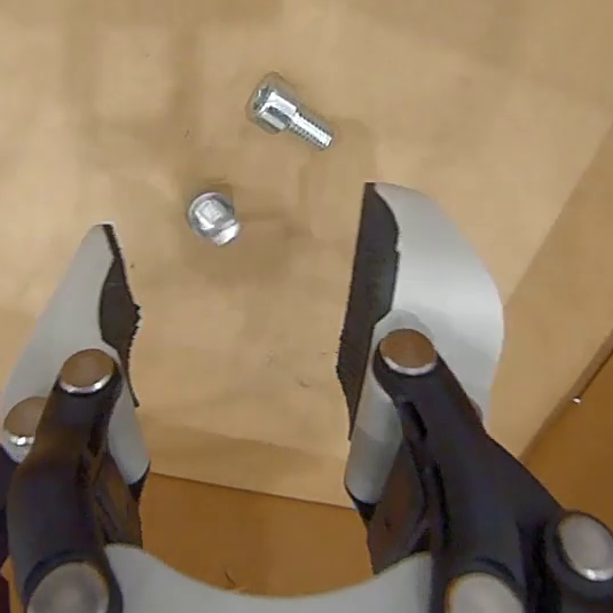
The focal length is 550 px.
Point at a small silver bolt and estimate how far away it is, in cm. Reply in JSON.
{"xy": [277, 110], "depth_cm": 13.1}
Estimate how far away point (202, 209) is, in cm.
14.2
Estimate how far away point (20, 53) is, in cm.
13.2
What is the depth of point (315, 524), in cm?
19.8
